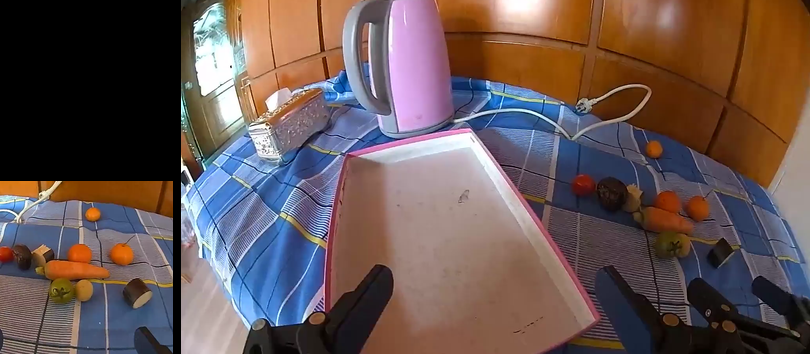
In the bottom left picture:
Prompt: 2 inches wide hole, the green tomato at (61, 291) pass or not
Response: Yes

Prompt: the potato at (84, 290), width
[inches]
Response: My estimate is 1 inch.

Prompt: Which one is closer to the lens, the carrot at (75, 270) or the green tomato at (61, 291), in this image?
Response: Looks like the green tomato.

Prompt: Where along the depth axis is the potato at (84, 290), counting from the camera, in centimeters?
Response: I'd estimate 21 centimeters.

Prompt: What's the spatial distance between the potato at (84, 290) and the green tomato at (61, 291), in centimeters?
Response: approx 3 centimeters

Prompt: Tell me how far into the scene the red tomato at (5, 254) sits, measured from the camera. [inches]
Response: It's about 10 inches away.

